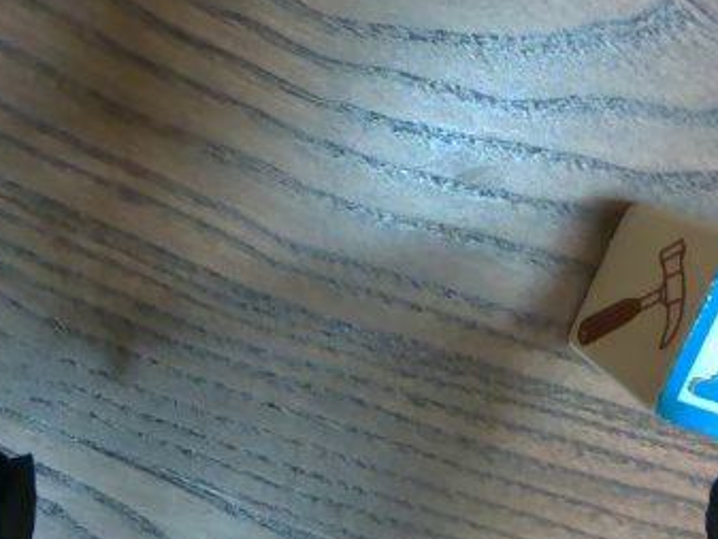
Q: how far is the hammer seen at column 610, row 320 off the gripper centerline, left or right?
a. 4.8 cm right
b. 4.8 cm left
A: a. 4.8 cm right
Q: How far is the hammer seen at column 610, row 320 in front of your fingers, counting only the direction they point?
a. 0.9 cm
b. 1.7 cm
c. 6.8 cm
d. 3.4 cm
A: d. 3.4 cm
